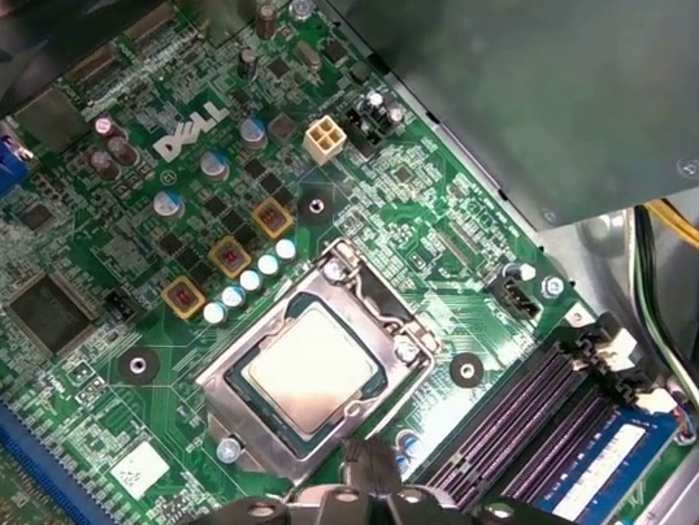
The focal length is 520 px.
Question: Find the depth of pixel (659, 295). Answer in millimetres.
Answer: Depth: 204 mm.

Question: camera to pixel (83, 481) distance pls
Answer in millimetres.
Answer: The camera is 152 mm from pixel (83, 481).

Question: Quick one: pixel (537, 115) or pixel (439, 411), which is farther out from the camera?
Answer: Pixel (439, 411) is deeper.

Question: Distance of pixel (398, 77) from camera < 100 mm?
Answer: No

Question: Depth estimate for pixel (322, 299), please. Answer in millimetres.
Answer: Maybe 167 mm.

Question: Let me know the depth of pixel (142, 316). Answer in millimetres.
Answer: The camera is 160 mm from pixel (142, 316).

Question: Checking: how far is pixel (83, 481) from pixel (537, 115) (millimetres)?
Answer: Looks like 172 mm.

